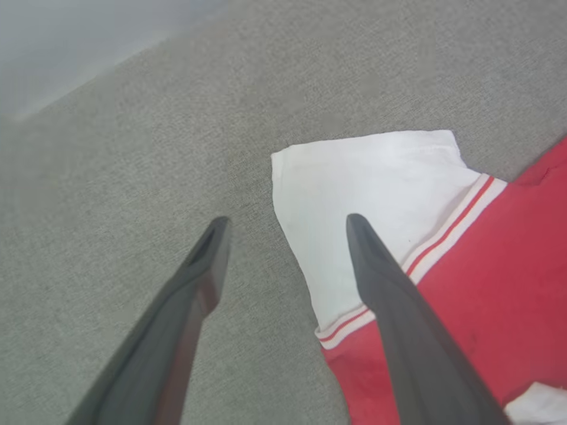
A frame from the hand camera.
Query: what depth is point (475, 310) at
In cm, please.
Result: roughly 20.0 cm
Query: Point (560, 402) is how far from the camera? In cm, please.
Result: roughly 18.4 cm
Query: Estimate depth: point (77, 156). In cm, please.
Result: roughly 23.2 cm
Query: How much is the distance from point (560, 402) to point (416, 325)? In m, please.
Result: roughly 0.232 m
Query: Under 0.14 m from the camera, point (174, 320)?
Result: yes
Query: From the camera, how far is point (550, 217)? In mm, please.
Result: roughly 206 mm
